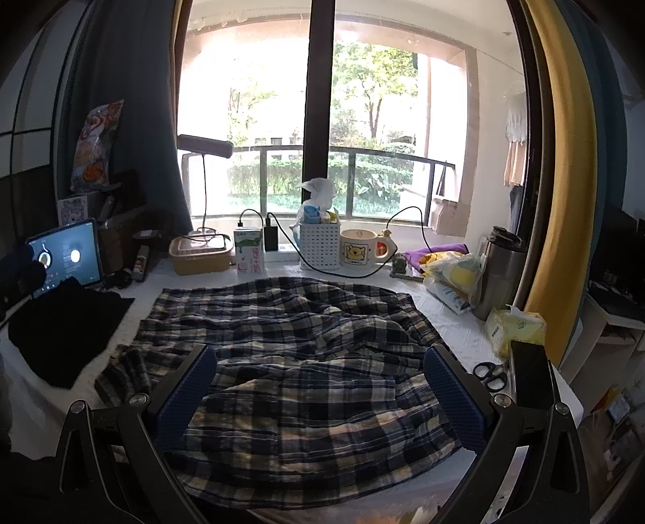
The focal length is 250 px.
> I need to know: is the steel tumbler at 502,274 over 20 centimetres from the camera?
yes
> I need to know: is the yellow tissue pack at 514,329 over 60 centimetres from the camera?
no
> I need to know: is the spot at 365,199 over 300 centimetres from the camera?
no
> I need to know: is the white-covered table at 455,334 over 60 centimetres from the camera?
no
